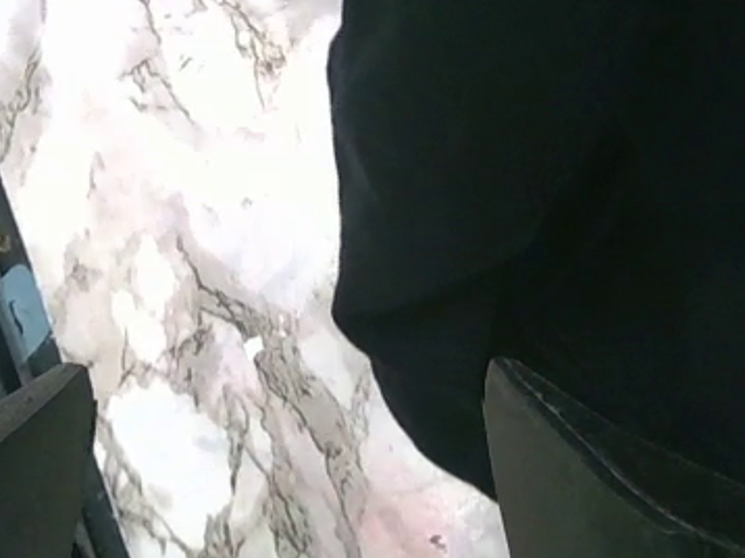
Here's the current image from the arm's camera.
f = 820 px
Operator: What distance lies between the black fabric garment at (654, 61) and the tips of the gripper (inches)?
Robot: ~5.2 inches
